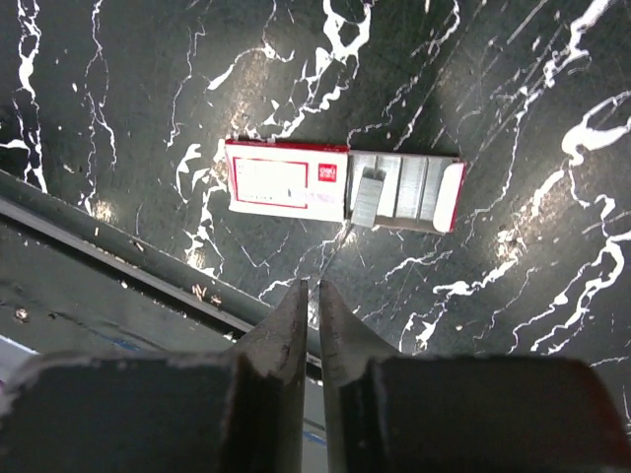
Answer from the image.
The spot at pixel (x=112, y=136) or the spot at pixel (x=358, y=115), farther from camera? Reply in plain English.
The spot at pixel (x=112, y=136) lies farther out.

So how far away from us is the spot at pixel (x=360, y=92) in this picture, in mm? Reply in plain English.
Approximately 193 mm.

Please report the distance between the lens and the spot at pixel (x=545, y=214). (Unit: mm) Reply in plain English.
I'd say 202 mm.

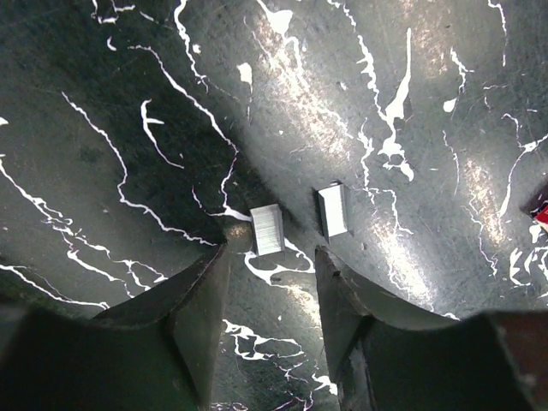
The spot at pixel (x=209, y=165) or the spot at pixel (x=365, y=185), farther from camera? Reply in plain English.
The spot at pixel (x=365, y=185) lies farther out.

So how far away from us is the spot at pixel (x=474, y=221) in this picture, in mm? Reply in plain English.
Approximately 180 mm.

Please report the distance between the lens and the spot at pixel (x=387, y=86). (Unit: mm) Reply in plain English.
I'd say 135 mm.

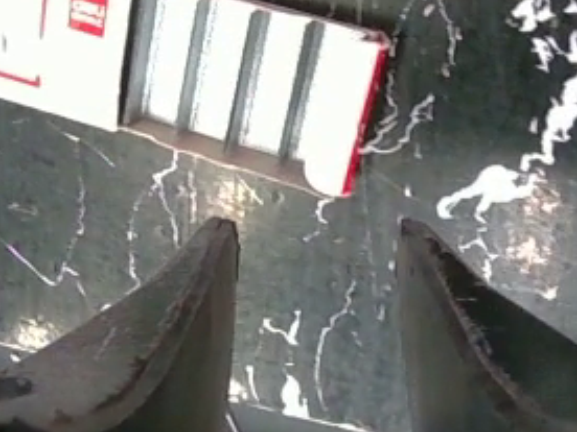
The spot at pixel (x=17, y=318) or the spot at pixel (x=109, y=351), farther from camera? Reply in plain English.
The spot at pixel (x=17, y=318) lies farther out.

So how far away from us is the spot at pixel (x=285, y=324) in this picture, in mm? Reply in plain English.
Approximately 222 mm.

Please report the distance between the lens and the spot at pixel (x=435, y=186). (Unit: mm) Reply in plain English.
I'd say 193 mm.

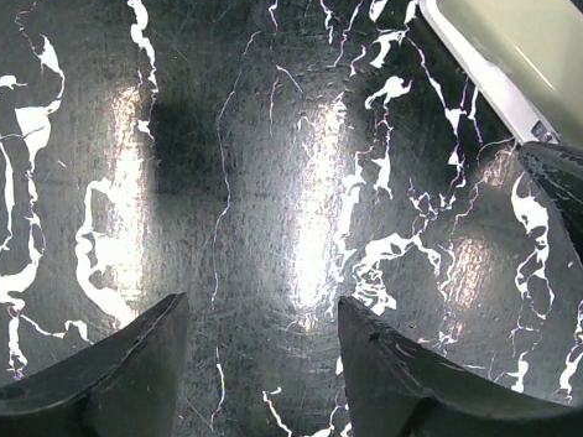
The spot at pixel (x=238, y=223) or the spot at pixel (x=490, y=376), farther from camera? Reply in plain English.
The spot at pixel (x=490, y=376) lies farther out.

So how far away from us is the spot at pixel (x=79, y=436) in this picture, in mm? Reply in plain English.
Approximately 62 mm.

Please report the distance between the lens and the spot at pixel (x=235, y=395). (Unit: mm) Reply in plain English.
I'd say 258 mm.

